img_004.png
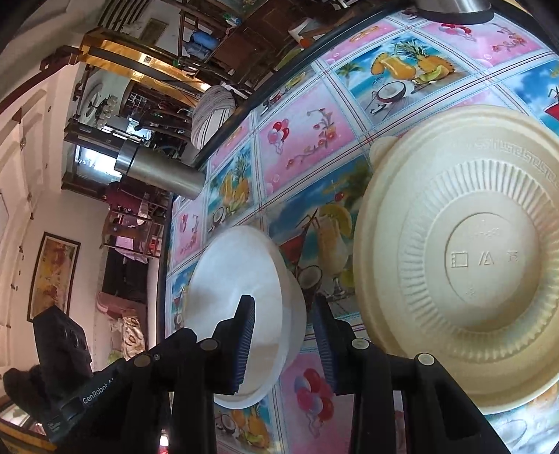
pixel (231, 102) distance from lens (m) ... 1.208
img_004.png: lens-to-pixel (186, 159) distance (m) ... 3.642
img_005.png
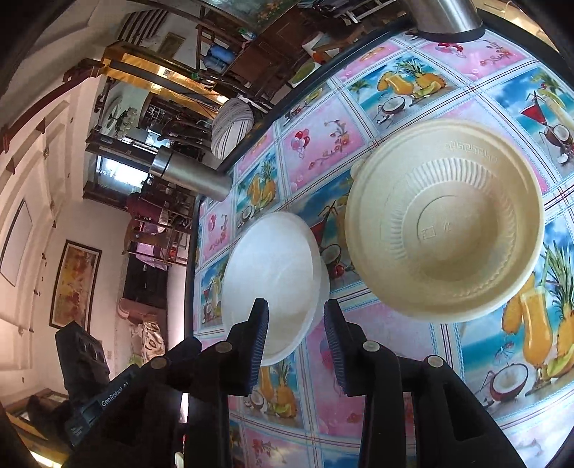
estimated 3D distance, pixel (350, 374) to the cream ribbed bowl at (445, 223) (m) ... 0.143
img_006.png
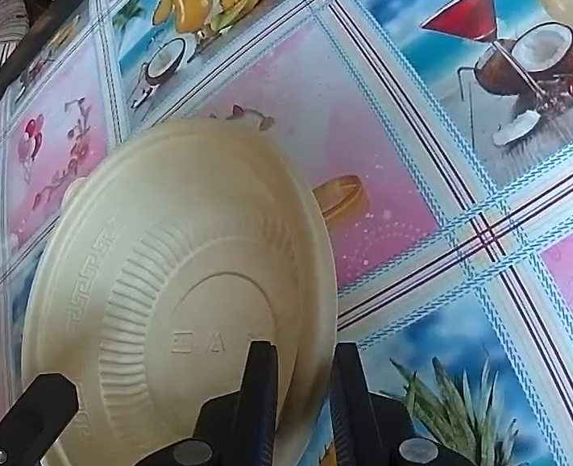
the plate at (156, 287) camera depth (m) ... 0.187
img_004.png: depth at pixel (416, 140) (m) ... 0.102
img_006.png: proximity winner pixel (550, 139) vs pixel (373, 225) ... pixel (550, 139)
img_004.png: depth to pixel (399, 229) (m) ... 0.112
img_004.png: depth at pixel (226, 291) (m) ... 0.195
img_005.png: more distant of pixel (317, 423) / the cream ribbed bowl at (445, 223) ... pixel (317, 423)
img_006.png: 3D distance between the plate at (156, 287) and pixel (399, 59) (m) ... 0.131
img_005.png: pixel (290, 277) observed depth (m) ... 0.257
